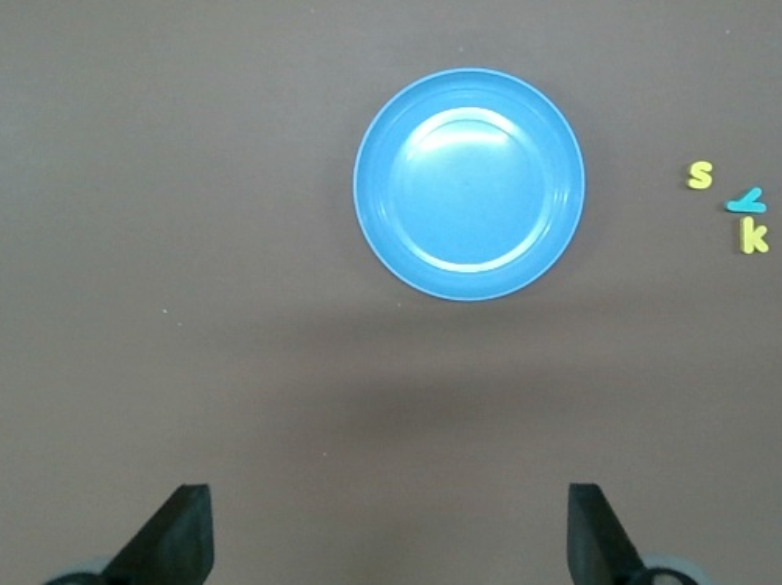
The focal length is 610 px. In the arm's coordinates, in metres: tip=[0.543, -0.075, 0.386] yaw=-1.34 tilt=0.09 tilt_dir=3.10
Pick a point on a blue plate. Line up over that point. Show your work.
Blue plate: at (468, 178)
Spot straight below the gripper: (428, 265)
Error right in the picture ≈ 0.036 m
Error up in the picture ≈ 0.076 m
Picture right, in the arm's axes = (cos(yaw), sin(yaw)) = (cos(-1.34), sin(-1.34)) = (0.229, -0.973)
Picture up, in the arm's axes = (-sin(yaw), cos(yaw)) = (0.973, 0.229)
Move = error right * picture right + error up * picture up = 0.036 * (0.229, -0.973) + 0.076 * (0.973, 0.229) = (0.082, -0.018) m
Target = tip + move = (0.543, -0.075) + (0.082, -0.018) = (0.625, -0.093) m
Distance to move = sqrt(0.082^2 + (-0.018)^2) = 0.084 m
Lined up before moving (within 0.02 m)? 0.084 >= 0.02, so no
